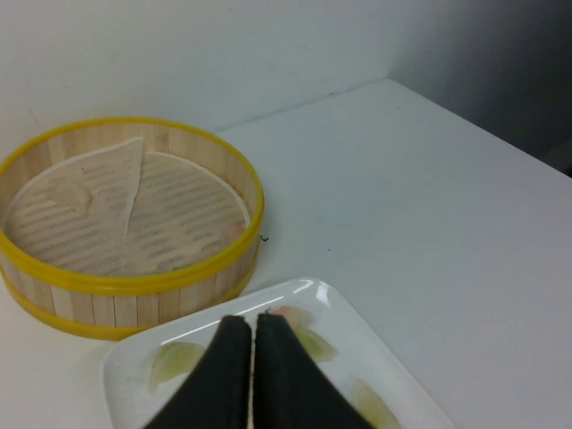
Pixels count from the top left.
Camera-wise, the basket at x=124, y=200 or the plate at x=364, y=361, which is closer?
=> The plate is closest.
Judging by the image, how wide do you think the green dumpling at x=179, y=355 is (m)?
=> Somewhere near 0.03 metres.
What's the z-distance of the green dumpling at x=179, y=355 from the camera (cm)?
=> 44 centimetres from the camera.
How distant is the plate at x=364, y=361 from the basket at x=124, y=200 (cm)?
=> 28 centimetres
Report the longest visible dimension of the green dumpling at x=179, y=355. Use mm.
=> About 47 millimetres.
